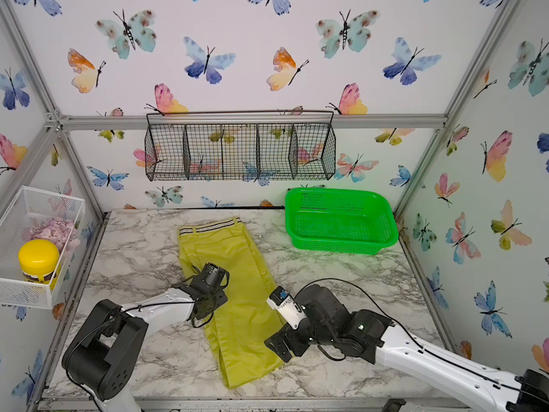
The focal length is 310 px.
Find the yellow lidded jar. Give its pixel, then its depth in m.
(38, 259), 0.643 m
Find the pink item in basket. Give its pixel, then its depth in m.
(61, 231), 0.701 m
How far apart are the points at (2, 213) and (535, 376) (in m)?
0.988
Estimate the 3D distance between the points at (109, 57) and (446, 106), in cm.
97.6
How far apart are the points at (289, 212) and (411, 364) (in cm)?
69.7
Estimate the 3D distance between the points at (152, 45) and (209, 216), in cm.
59.3
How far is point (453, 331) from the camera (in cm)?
97.7
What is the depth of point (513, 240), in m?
0.750
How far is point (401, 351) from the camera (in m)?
0.504
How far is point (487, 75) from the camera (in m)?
0.825
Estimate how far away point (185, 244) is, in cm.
110.9
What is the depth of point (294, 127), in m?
0.943
